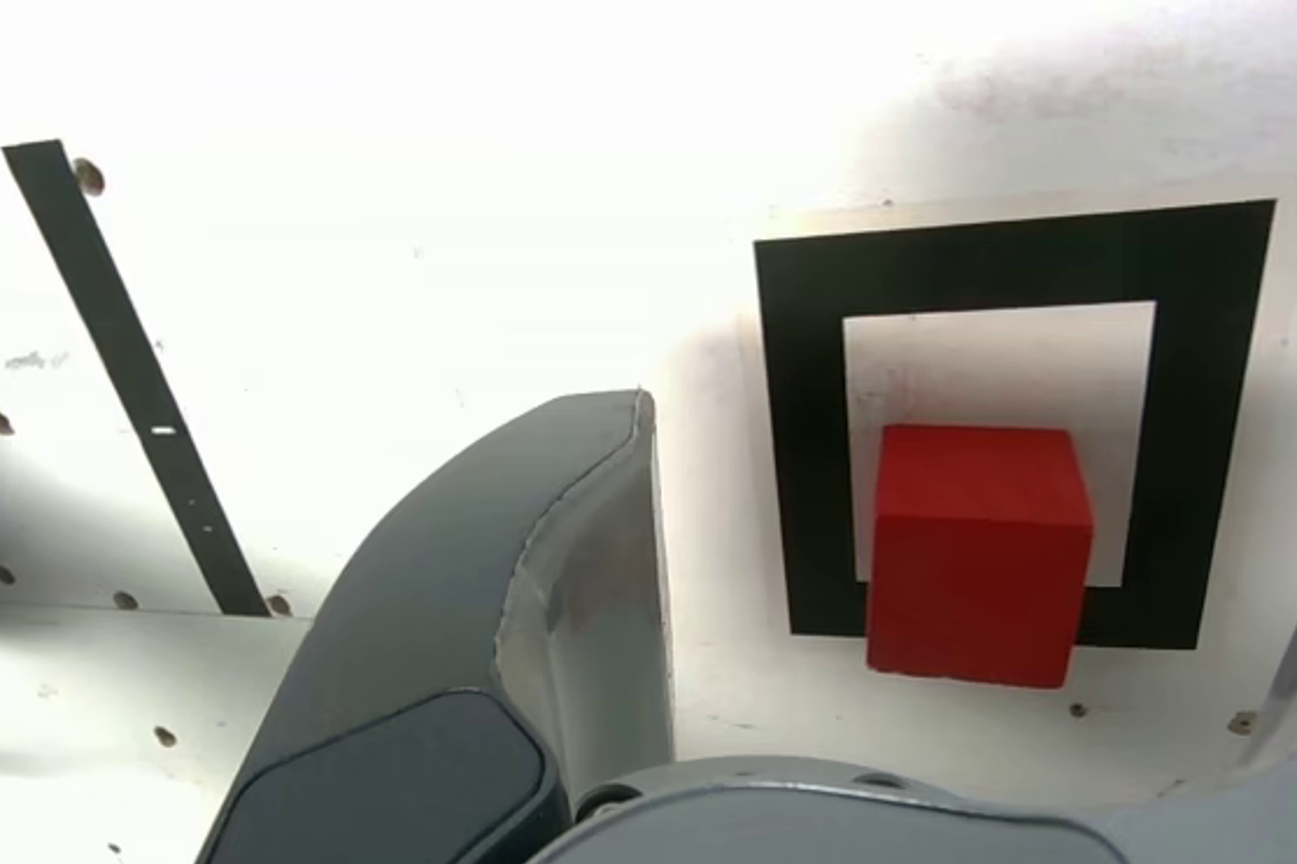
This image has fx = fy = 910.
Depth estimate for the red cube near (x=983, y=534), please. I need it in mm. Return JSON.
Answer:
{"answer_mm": 167}
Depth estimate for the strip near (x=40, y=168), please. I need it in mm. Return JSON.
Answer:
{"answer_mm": 232}
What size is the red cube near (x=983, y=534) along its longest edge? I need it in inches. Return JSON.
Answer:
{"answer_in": 2.1}
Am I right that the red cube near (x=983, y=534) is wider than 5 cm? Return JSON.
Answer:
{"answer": false}
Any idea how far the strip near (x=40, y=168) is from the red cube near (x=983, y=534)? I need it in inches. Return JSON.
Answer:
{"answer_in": 9.6}
